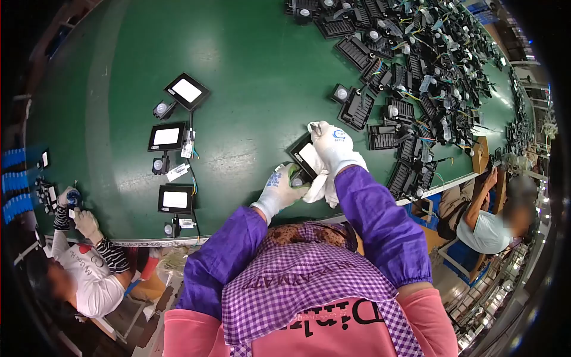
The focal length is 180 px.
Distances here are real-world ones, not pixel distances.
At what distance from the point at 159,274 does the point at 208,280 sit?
238mm

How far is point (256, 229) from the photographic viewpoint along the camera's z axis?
1.082 feet

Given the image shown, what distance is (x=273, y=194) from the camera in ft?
1.210

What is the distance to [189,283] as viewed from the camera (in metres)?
0.220

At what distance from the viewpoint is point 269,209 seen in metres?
0.360

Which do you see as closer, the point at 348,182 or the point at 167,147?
the point at 348,182

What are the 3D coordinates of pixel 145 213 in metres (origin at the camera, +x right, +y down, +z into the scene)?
(-0.426, 0.096, 0.439)

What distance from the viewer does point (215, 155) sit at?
43.1 cm

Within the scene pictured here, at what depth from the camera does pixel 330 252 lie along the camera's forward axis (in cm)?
29.2

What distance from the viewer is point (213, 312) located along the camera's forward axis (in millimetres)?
210

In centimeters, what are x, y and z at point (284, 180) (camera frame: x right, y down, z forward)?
(0.2, -0.3, 38.4)

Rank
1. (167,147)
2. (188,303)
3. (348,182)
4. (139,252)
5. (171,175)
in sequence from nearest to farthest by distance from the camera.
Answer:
(188,303), (348,182), (167,147), (171,175), (139,252)

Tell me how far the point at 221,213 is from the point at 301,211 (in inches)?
8.70

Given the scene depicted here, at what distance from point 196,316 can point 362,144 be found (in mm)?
536

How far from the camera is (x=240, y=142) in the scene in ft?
1.421

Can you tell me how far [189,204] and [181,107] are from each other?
243mm

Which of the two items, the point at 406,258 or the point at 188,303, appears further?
the point at 406,258

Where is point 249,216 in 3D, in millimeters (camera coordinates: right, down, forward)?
(-64, 64, 332)

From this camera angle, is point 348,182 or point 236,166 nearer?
point 348,182

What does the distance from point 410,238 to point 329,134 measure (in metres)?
0.263

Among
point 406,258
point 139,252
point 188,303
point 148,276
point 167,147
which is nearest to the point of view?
point 188,303

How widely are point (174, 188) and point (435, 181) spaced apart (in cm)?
87.0

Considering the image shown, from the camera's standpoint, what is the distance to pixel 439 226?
0.910 metres
